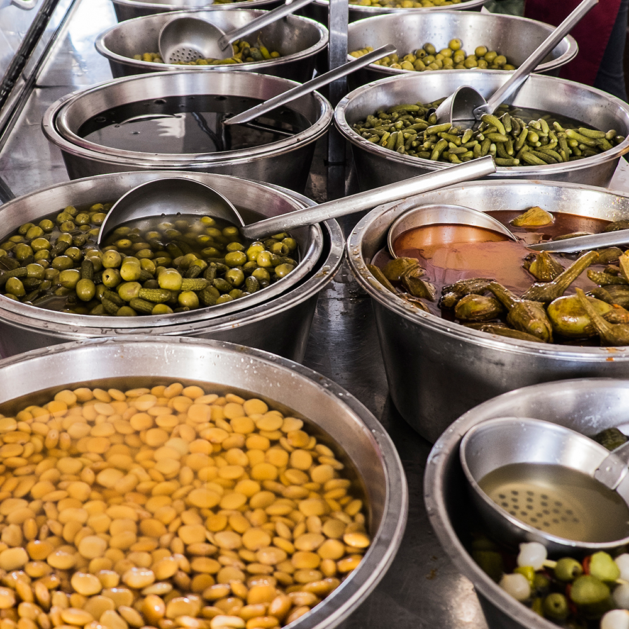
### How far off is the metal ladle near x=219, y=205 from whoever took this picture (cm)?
About 93.0 cm

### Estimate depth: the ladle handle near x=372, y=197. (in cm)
About 83.7 cm

